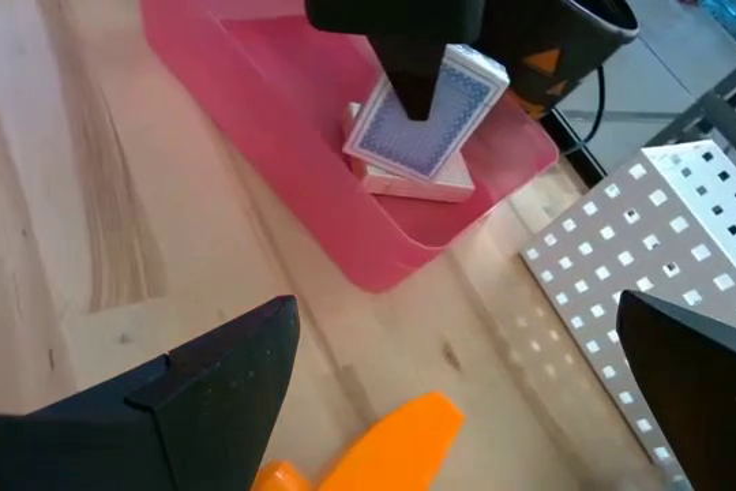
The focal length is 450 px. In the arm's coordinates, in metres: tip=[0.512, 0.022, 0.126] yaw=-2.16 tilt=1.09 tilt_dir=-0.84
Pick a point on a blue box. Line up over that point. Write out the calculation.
Blue box: pixel (432, 122)
Going straight down, the gripper lands at: (324, 449)
Offset right in the image ≈ 0.023 m
Offset up in the image ≈ 0.174 m
Image right, in the arm's axes = (cos(yaw), sin(yaw)) = (cos(-2.16), sin(-2.16)) = (-0.556, -0.831)
Image up, in the arm's axes = (-sin(yaw), cos(yaw)) = (0.831, -0.556)
Move = offset right · image right + offset up · image up = 0.023 · (-0.556, -0.831) + 0.174 · (0.831, -0.556) = (0.132, -0.116) m
New position = tip + move = (0.512, 0.022) + (0.132, -0.116) = (0.644, -0.094) m
Length of the move = √(0.132² + (-0.116)²) = 0.176 m
Lined up to begin with (within 0.02 m)? 0.176 ≥ 0.02, so no
